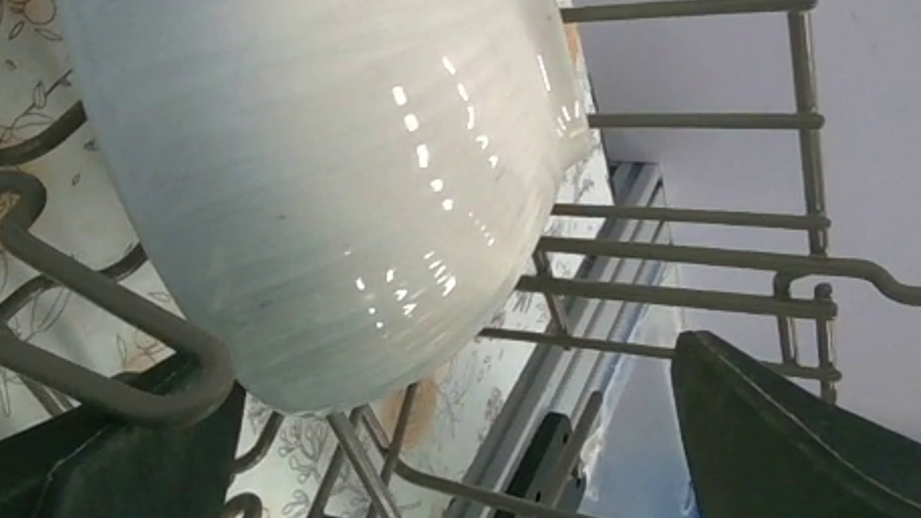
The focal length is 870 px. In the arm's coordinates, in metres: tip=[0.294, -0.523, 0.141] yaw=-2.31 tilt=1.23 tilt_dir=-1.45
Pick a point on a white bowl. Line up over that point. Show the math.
White bowl: pixel (325, 79)
Where the gripper would land: (448, 336)
Gap right in the picture: about -0.035 m
Gap up in the picture: about 0.041 m
Picture right, in the arm's axes = (cos(yaw), sin(yaw)) = (cos(-2.31), sin(-2.31)) = (-0.674, -0.739)
Picture up, in the arm's axes = (-sin(yaw), cos(yaw)) = (0.739, -0.674)
Move = gap right * picture right + gap up * picture up = -0.035 * (-0.674, -0.739) + 0.041 * (0.739, -0.674) = (0.054, -0.002) m
Target = tip + move = (0.294, -0.523) + (0.054, -0.002) = (0.348, -0.525) m
Length of the move = sqrt(0.054^2 + (-0.002)^2) = 0.054 m
Already lined up (within 0.02 m)? 0.054 >= 0.02, so no
